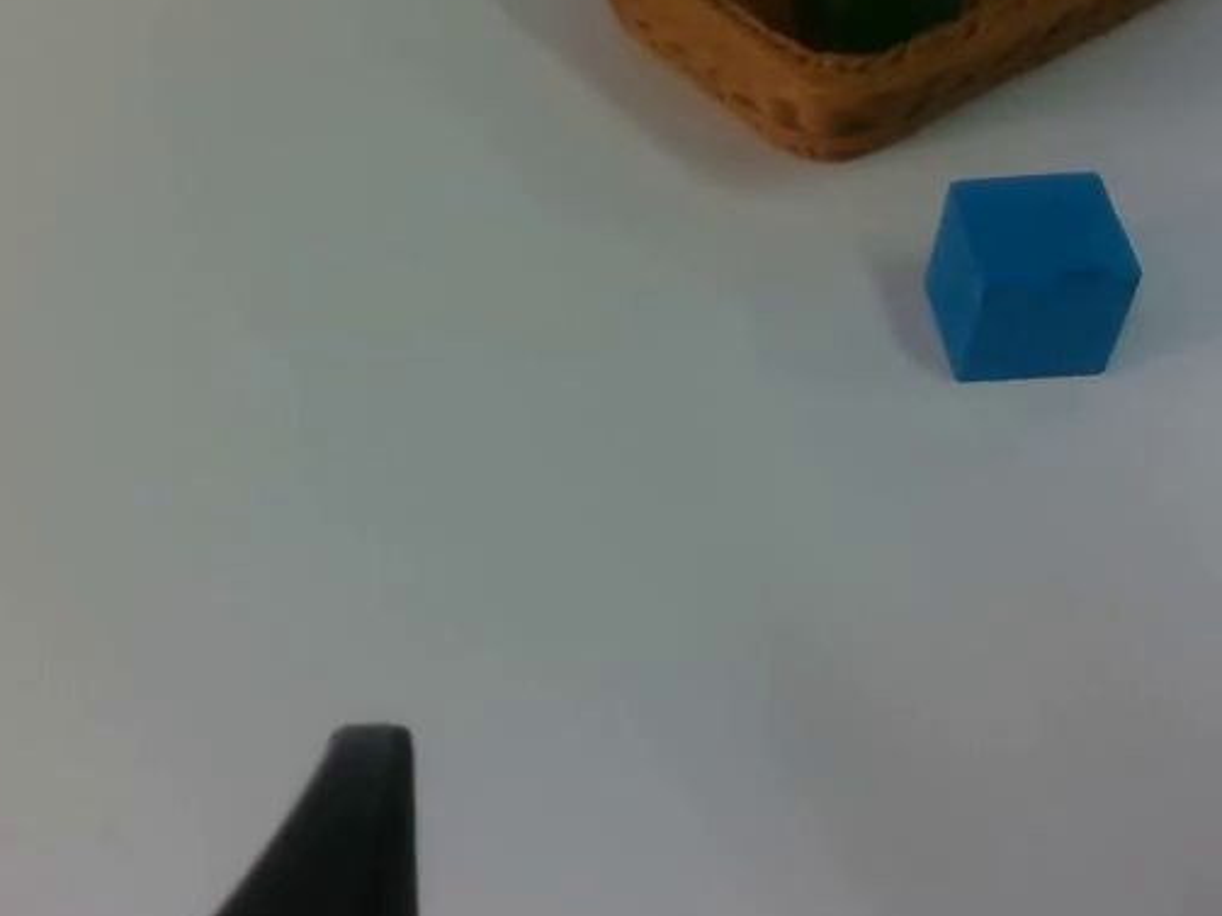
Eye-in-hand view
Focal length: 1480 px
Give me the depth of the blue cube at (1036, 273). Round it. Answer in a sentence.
That's 48 cm.
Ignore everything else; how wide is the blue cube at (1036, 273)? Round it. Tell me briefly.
Just about 7 cm.
